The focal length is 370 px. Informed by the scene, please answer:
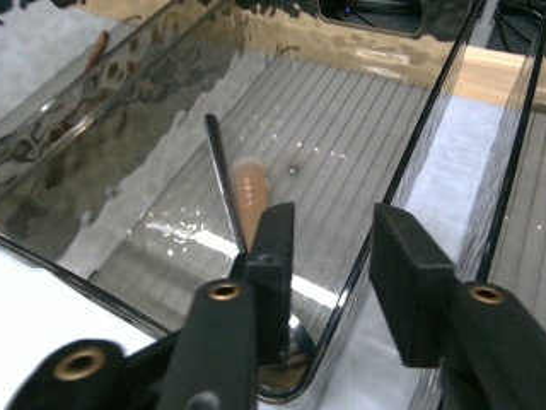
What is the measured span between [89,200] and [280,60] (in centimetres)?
19.7

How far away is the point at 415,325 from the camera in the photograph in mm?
72

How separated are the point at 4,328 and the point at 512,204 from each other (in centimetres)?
30.1

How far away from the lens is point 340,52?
0.302m

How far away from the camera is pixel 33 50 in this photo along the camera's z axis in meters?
0.332

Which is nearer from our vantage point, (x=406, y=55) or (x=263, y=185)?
(x=263, y=185)

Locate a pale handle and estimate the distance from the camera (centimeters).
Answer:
(249, 193), 22.9 centimeters

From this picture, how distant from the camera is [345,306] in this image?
10.6 centimetres

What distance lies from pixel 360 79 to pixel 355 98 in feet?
0.074

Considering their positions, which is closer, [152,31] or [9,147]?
[9,147]

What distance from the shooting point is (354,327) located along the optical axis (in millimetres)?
185

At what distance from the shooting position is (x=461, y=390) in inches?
2.34

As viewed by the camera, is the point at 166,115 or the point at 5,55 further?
the point at 5,55

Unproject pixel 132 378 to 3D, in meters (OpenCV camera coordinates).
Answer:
(-0.023, 0.029, 0.062)

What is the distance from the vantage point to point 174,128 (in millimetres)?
249

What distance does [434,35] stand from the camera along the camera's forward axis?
25.8cm

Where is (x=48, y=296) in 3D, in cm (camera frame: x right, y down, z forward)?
(-13.1, 5.4, 22.5)

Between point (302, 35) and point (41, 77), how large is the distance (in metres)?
0.237
